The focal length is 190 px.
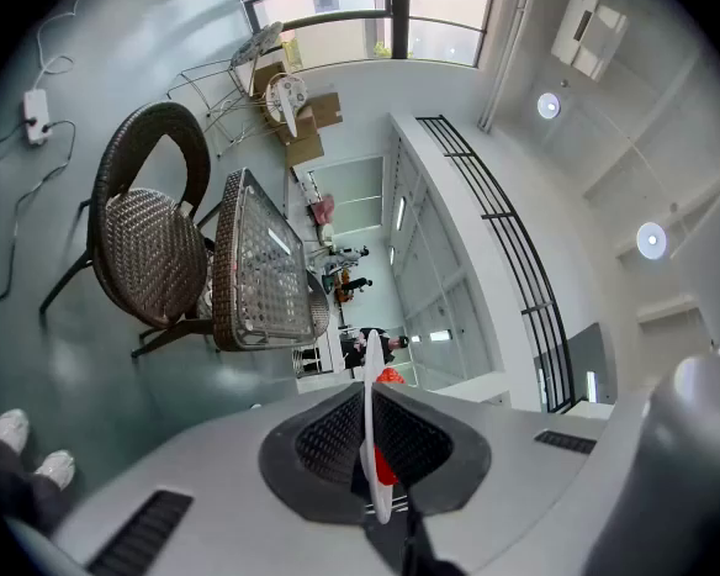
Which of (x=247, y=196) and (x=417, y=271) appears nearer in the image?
(x=247, y=196)

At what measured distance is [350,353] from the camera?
2334mm

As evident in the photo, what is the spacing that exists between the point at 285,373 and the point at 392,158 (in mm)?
5016

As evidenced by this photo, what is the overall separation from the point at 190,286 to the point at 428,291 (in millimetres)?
4298

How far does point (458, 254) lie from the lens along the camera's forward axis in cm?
263.6

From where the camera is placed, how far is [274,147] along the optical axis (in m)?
2.439

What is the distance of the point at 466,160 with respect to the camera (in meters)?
2.640

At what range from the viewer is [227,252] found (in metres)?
0.410

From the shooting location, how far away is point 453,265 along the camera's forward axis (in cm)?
286.8

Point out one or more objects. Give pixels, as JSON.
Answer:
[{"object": "red strawberry", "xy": [385, 469]}, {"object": "plate", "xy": [370, 378]}]

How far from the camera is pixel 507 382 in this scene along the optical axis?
1.554 metres

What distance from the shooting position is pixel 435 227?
315.9cm

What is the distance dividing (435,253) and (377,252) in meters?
3.342

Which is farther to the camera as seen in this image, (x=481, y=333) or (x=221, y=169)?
(x=481, y=333)

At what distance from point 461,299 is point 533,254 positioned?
126.7cm

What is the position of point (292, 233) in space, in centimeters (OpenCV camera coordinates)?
(-35.4, -28.7, 93.5)

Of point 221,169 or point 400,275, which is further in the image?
point 400,275

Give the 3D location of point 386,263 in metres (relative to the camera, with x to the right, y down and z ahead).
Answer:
(0.926, -0.869, 6.438)
